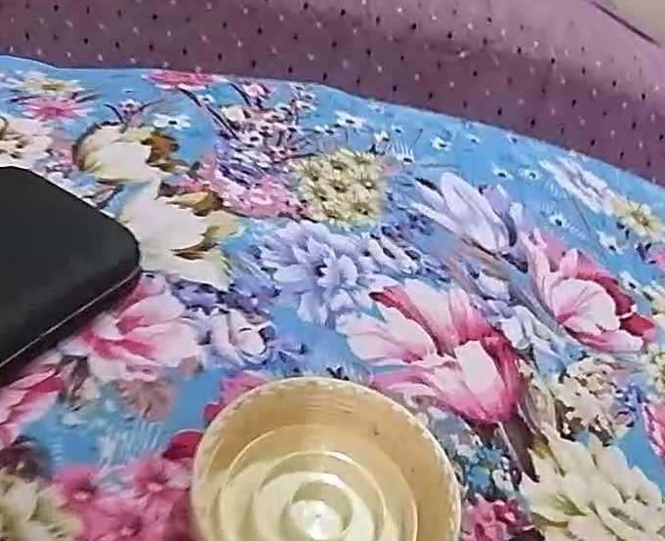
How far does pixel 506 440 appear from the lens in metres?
0.166

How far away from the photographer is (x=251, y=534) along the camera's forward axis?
0.393 ft

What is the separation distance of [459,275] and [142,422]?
12.5 cm

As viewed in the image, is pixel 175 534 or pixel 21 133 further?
pixel 21 133

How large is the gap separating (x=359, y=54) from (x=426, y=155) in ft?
1.906

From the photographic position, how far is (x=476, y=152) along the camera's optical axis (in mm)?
286

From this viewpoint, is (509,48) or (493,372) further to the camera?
(509,48)

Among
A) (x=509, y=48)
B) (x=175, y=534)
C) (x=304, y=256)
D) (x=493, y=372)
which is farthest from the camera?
(x=509, y=48)

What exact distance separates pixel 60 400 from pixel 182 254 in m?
0.069

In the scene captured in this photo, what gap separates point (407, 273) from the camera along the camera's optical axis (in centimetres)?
21.1

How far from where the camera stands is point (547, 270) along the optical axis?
0.233 m

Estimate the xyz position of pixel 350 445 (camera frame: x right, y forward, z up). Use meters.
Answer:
(0.005, 0.143, -0.042)

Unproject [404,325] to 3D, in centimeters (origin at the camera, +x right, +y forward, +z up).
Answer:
(2.3, 19.1, -1.7)

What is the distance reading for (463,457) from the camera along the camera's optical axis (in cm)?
15.8

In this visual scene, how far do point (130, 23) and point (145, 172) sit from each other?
0.677 meters

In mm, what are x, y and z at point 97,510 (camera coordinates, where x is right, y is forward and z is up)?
(-53, 121, -53)

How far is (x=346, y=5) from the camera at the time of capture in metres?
0.785

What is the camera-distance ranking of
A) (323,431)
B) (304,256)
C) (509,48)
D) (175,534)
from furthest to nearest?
(509,48), (304,256), (323,431), (175,534)

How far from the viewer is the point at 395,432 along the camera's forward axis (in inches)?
5.60

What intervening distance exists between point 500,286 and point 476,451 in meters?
0.076

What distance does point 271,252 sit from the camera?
20.3cm

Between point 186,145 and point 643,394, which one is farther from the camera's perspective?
point 186,145

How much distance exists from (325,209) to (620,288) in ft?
0.416
